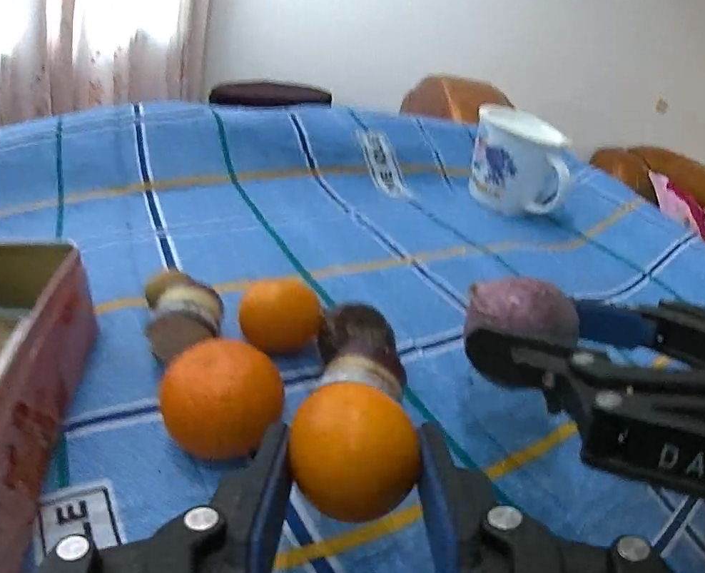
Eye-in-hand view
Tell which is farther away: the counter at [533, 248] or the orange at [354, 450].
the counter
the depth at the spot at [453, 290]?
277 mm
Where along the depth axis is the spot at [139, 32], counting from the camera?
1564 mm
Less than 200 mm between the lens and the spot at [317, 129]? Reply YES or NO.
NO
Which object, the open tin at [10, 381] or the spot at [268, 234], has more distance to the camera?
the spot at [268, 234]
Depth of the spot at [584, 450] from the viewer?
95 mm
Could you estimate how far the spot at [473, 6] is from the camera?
2041 mm
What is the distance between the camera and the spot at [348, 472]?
94 mm
